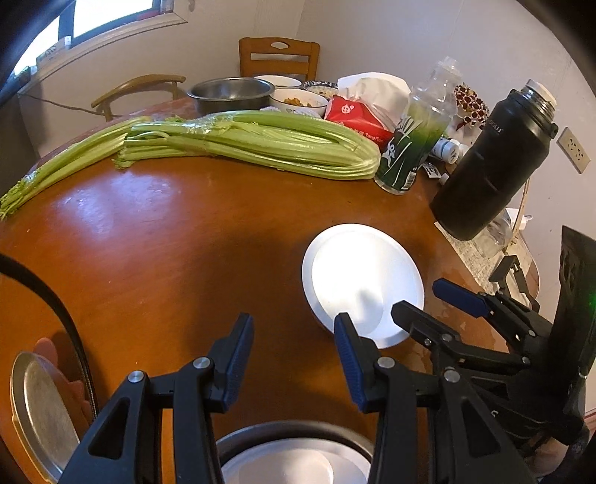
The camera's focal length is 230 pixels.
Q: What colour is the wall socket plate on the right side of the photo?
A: Off-white or beige
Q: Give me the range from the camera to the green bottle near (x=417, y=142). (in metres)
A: About 0.243 meters
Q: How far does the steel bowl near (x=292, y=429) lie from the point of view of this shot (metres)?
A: About 0.115 meters
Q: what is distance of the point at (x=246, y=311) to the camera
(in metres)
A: About 0.197 meters
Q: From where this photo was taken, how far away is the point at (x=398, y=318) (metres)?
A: About 0.146 meters
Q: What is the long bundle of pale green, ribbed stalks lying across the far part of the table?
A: It looks like a bunch of celery.
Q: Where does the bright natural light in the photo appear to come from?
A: It comes from the window at the top left.
